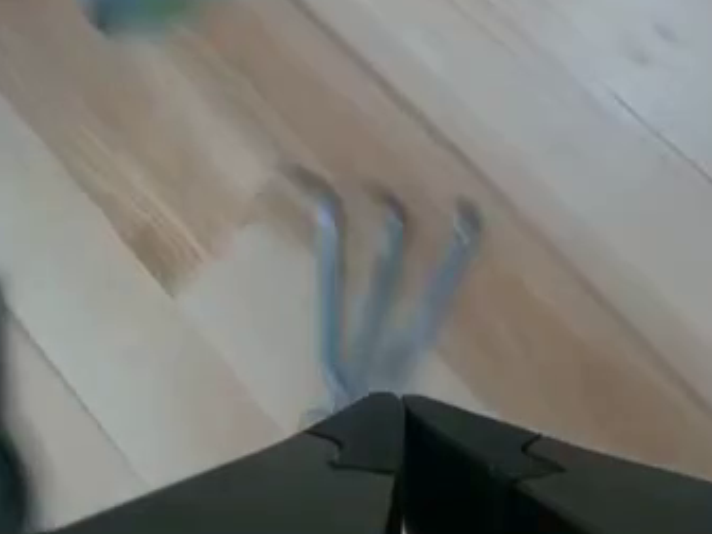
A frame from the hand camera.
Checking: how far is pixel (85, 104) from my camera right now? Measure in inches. Roughly 7.6in
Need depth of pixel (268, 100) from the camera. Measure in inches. Roughly 6.8in
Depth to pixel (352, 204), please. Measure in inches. Roughly 6.5in
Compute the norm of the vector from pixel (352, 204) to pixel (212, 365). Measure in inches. Roughly 2.2in
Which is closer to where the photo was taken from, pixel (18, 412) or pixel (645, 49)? Pixel (645, 49)
